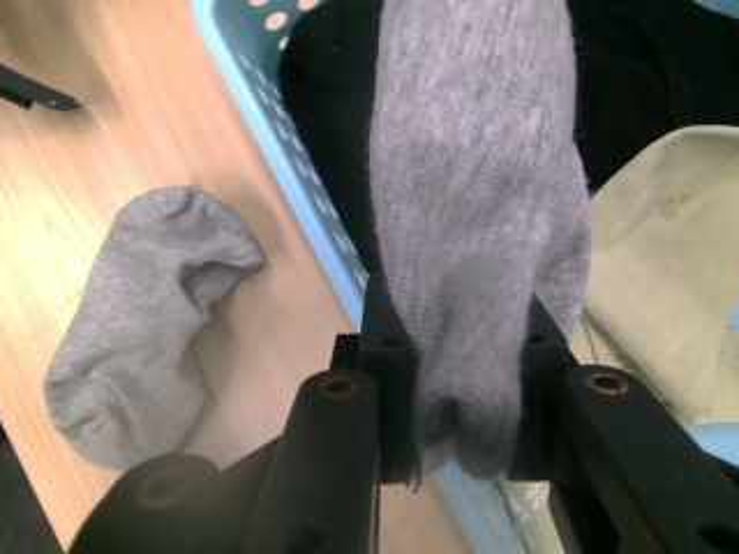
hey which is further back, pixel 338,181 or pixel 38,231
pixel 38,231

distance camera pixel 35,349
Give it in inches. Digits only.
10.5

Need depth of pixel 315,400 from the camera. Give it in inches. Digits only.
2.8

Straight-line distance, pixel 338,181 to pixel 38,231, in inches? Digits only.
6.8

